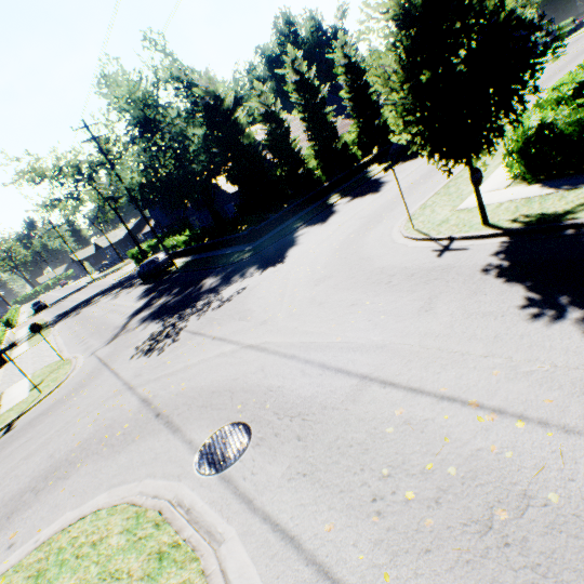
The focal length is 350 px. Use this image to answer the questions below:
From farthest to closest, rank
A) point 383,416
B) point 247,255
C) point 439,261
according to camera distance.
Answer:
point 247,255, point 439,261, point 383,416

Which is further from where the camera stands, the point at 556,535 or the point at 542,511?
the point at 542,511

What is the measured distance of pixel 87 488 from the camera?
23.4 feet

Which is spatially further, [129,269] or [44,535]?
[129,269]

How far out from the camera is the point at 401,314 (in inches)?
293

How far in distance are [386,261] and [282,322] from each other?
3624 mm

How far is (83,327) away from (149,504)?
74.0 ft

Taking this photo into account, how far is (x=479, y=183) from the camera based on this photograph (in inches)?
347

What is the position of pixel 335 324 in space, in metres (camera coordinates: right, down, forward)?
(1.07, 0.80, 8.34)

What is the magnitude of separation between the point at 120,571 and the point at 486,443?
5.18 m

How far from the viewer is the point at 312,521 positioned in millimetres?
4261

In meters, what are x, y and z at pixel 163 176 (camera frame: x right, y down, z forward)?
(-9.96, -8.98, 27.23)

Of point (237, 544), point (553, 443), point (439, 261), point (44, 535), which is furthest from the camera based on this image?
point (439, 261)

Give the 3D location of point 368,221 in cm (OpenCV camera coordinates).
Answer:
(340, -315, 1528)

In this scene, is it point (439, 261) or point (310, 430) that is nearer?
point (310, 430)

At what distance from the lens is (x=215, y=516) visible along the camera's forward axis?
505cm

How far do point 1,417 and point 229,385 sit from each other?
11930mm

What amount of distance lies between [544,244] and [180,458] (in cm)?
862

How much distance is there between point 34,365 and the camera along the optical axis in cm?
2053

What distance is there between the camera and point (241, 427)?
6542 millimetres

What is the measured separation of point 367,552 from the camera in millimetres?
3678

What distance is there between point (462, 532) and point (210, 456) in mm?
4254

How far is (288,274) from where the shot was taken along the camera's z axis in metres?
13.7
